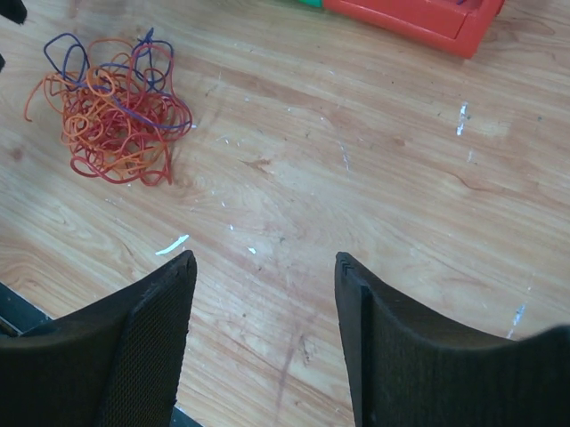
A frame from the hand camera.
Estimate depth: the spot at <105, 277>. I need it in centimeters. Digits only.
33.6
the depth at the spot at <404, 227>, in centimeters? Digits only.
28.1
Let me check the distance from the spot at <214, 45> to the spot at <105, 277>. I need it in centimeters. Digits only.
23.1
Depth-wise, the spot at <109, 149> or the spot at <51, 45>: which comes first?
spot at <109, 149>
